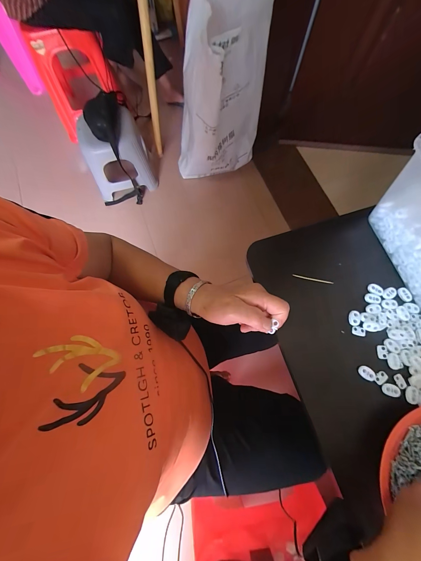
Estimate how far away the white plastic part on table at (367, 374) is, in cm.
32.7
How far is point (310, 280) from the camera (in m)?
0.369
